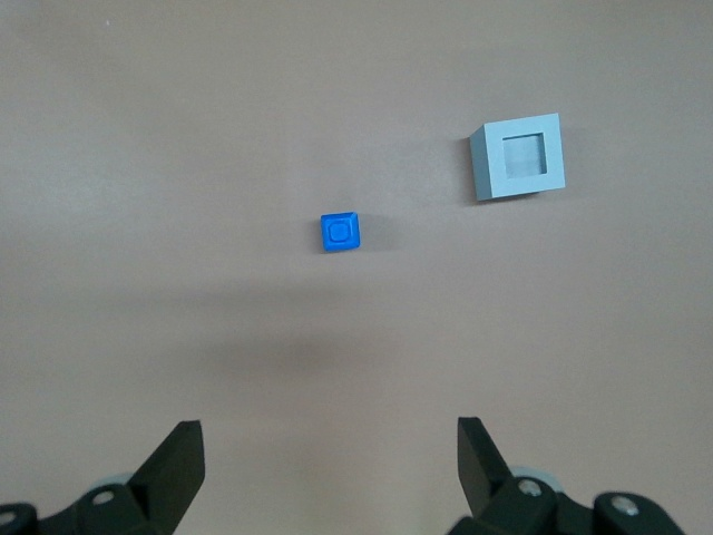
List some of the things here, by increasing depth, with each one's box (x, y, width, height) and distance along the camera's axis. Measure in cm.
- light blue square block: [470, 114, 95, 87], 53.1 cm
- small blue cube: [321, 212, 39, 40], 54.3 cm

